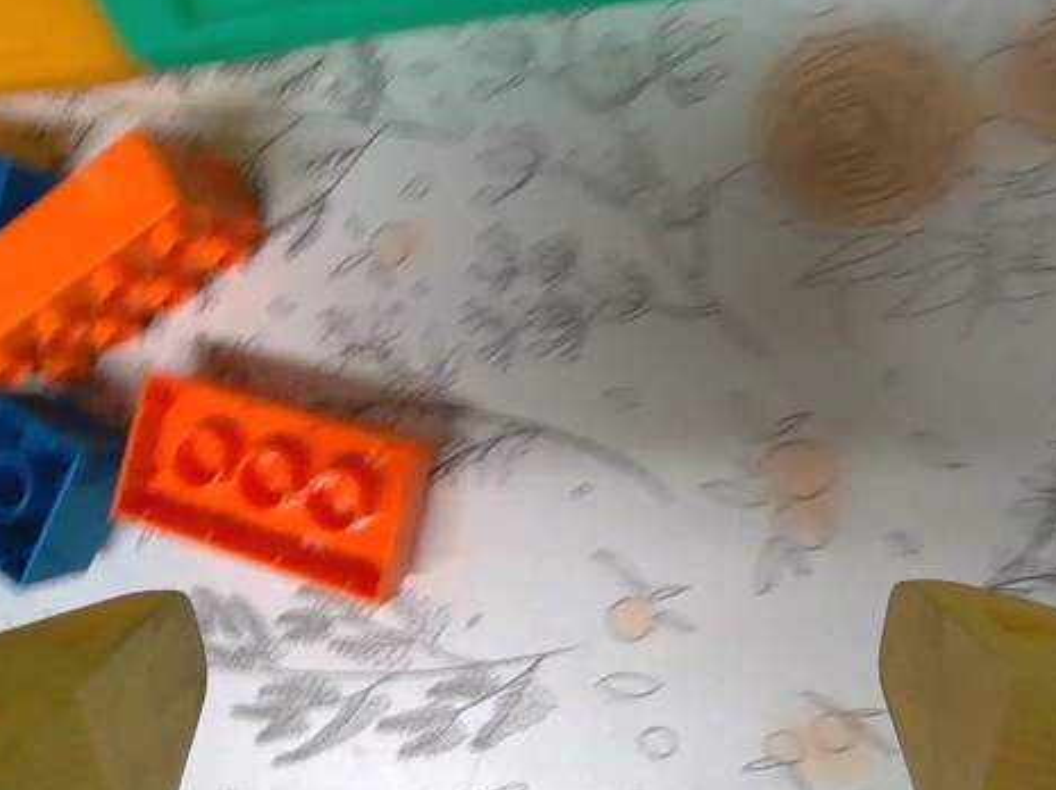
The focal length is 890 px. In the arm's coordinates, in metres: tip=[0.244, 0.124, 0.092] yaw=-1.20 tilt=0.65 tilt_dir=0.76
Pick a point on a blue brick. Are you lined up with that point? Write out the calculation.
Blue brick: pixel (14, 484)
Spot straight below the gripper: (654, 536)
Offset right in the picture: about -0.133 m
Offset up in the picture: about 0.011 m
Picture right, in the arm's axes = (cos(yaw), sin(yaw)) = (cos(-1.20), sin(-1.20)) = (0.362, -0.932)
Picture up, in the arm's axes = (-sin(yaw), cos(yaw)) = (0.932, 0.362)
Move = offset right * picture right + offset up * picture up = -0.133 * (0.362, -0.932) + 0.011 * (0.932, 0.362) = (-0.038, 0.128) m
Target = tip + move = (0.244, 0.124) + (-0.038, 0.128) = (0.206, 0.252) m
Distance to move = sqrt((-0.038)^2 + 0.128^2) = 0.134 m
Lined up (within 0.02 m)? 0.134 >= 0.02, so no
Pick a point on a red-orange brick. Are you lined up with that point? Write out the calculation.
Red-orange brick: pixel (271, 484)
Spot straight below the gripper: (654, 536)
Offset right in the picture: about -0.076 m
Offset up in the picture: about 0.010 m
Picture right, in the arm's axes = (cos(yaw), sin(yaw)) = (cos(-1.20), sin(-1.20)) = (0.362, -0.932)
Picture up, in the arm's axes = (-sin(yaw), cos(yaw)) = (0.932, 0.362)
Move = offset right * picture right + offset up * picture up = -0.076 * (0.362, -0.932) + 0.010 * (0.932, 0.362) = (-0.018, 0.074) m
Target = tip + move = (0.244, 0.124) + (-0.018, 0.074) = (0.226, 0.198) m
Distance to move = sqrt((-0.018)^2 + 0.074^2) = 0.076 m
Lined up (within 0.02 m)? 0.076 >= 0.02, so no
